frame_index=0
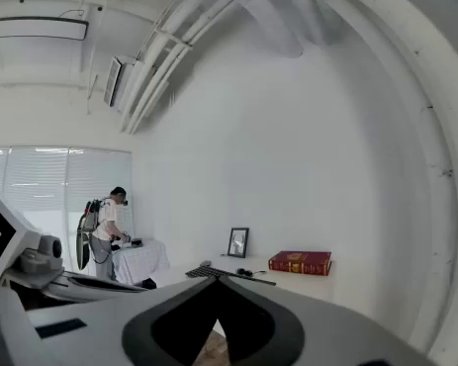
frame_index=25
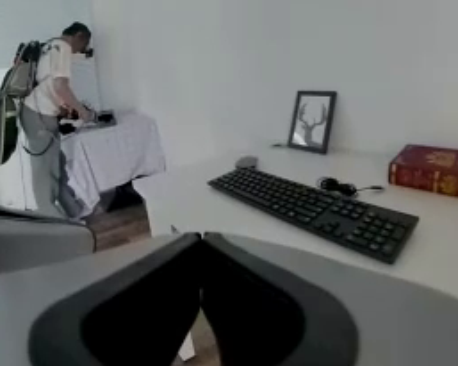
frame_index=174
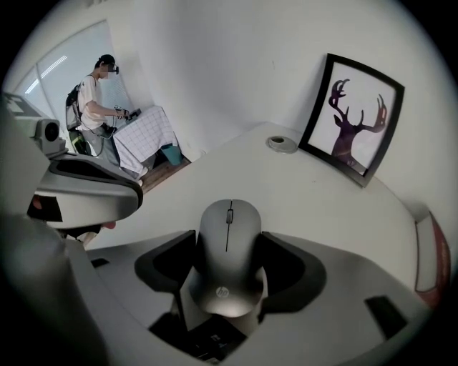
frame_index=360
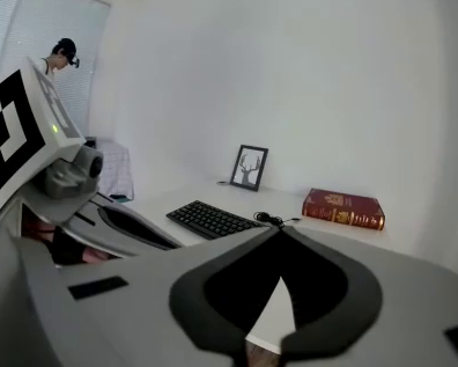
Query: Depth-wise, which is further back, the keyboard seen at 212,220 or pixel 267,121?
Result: The farther one is pixel 267,121.
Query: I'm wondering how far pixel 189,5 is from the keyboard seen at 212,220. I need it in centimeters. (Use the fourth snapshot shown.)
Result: approx 148.2 cm
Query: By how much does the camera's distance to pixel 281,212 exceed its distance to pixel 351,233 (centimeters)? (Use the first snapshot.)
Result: 26.0 cm behind.
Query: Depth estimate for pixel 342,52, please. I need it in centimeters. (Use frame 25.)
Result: It's 72.7 cm away.
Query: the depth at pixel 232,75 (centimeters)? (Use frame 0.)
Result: Somewhere near 118.9 cm.
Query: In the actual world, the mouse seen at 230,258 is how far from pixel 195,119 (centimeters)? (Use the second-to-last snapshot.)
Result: Around 69.2 cm, point to point.
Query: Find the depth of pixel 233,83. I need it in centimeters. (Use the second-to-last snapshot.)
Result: I'd say 27.3 cm.
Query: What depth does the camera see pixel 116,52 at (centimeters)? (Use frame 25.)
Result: 216.5 cm or so.
